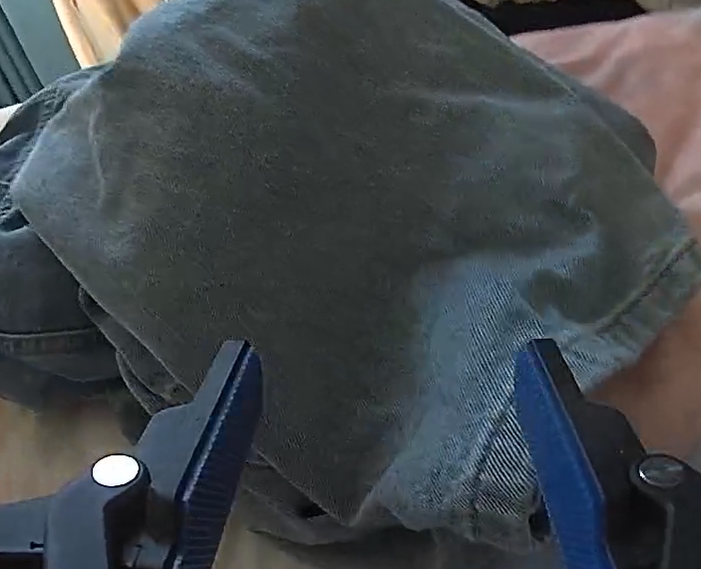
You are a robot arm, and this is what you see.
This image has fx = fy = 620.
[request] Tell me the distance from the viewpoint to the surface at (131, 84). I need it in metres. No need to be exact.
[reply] 0.22
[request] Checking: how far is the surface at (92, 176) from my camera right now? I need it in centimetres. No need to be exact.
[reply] 22
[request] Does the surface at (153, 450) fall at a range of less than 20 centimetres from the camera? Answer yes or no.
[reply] Yes
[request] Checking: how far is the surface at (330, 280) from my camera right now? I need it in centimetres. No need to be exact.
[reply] 22
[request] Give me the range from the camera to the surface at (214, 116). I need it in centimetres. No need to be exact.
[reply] 22
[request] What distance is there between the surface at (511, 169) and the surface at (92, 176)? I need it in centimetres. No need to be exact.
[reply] 16
